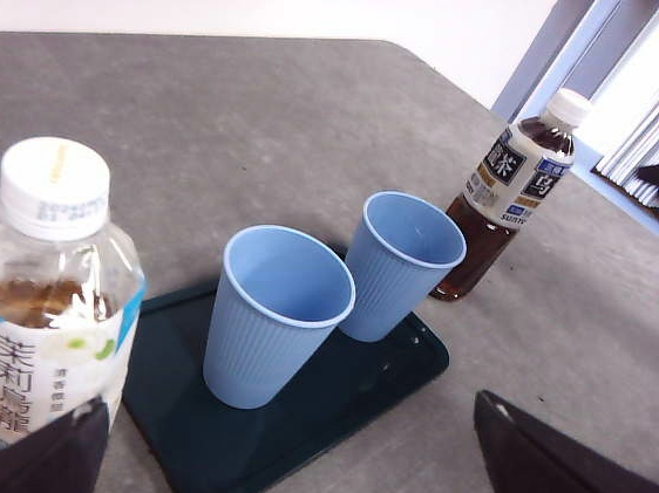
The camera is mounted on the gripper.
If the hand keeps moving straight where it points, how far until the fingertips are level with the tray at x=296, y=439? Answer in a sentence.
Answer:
Counting only the direction the gripper points, the tray at x=296, y=439 is ahead of the jaw tips by 198 millimeters.
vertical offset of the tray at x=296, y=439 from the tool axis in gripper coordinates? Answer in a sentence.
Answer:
The TCP, moving up or down in the tool frame to center on the tray at x=296, y=439, needs to go 158 millimeters down.
